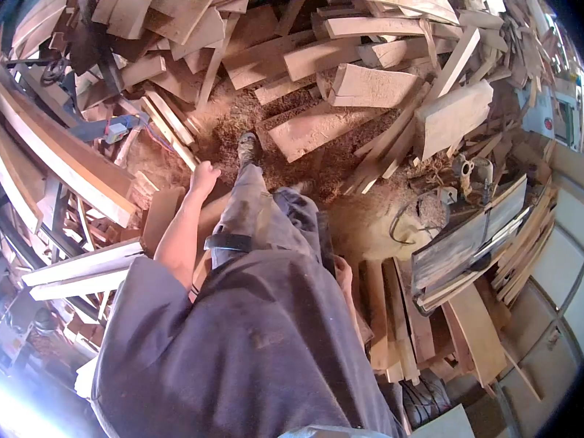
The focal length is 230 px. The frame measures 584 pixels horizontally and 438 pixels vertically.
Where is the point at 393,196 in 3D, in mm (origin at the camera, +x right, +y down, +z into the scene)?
(666, -143, 1357)

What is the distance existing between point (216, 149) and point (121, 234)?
0.967 meters

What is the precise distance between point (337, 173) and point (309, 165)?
0.183 meters

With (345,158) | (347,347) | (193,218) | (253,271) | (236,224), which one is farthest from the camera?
(345,158)

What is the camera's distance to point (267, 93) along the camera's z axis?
40.45 inches

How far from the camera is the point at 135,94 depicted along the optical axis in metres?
0.879

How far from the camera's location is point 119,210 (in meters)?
0.450

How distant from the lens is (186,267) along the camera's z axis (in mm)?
367

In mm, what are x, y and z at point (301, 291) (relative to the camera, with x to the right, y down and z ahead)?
(16, 110, 331)

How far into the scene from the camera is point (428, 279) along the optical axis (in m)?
0.927

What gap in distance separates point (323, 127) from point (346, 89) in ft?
0.780

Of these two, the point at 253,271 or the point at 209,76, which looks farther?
the point at 209,76

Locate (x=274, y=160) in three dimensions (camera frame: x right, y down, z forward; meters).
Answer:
(-0.099, -0.335, 1.257)

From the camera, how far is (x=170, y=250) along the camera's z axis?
1.218ft

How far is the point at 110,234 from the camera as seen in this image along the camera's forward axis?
4.351 ft

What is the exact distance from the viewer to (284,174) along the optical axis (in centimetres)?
136.0

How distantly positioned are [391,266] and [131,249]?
4.902ft

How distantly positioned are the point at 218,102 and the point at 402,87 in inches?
38.54

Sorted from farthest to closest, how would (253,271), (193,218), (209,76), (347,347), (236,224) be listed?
(209,76)
(236,224)
(193,218)
(253,271)
(347,347)

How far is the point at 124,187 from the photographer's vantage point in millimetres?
470

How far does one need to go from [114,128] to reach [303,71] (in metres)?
0.898

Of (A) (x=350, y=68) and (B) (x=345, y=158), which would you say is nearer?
(A) (x=350, y=68)
